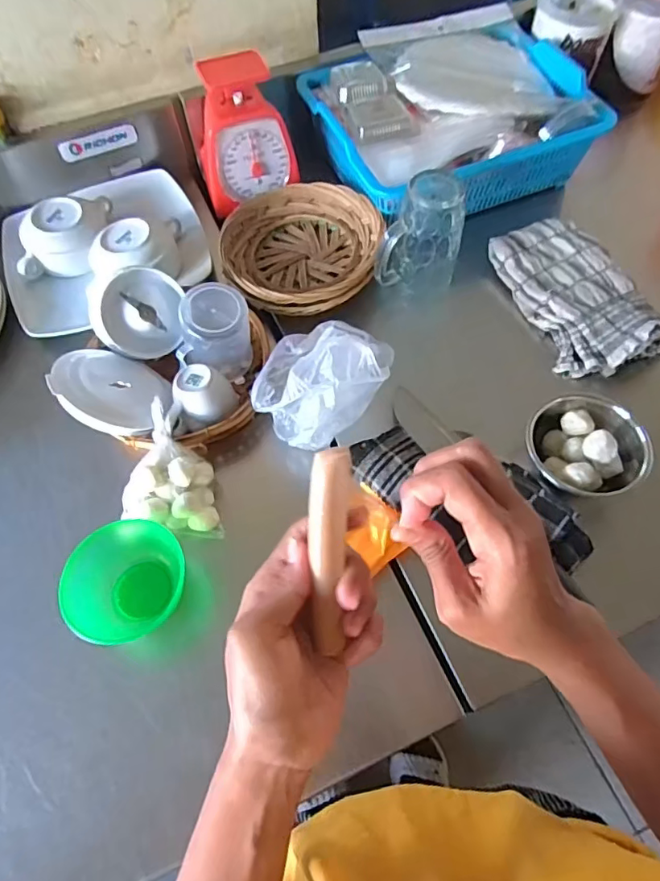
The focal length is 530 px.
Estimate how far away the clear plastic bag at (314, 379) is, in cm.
53.9
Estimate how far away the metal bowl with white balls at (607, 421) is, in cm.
52.6
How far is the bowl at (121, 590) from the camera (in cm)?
47.8
